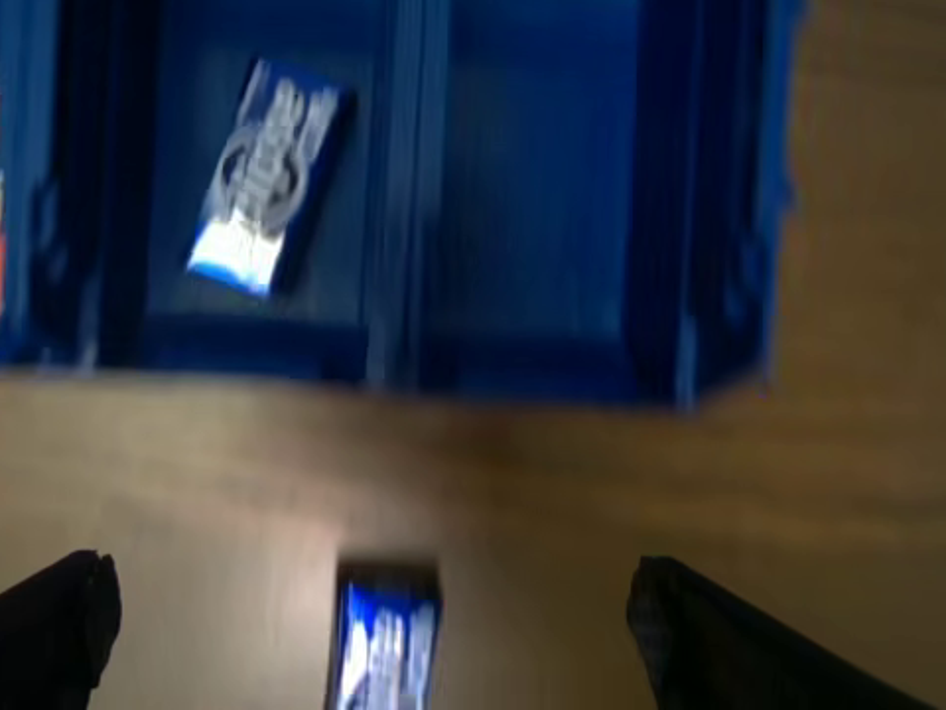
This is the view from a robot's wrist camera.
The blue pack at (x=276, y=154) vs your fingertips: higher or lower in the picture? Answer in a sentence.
The blue pack at (x=276, y=154) is higher in the picture.

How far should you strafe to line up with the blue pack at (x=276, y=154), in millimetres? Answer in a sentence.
Lining my fingers up with the blue pack at (x=276, y=154) takes a sideways move of 38 mm to the left.

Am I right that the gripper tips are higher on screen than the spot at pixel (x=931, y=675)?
Yes.

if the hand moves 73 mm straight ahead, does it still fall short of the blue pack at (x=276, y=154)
Yes

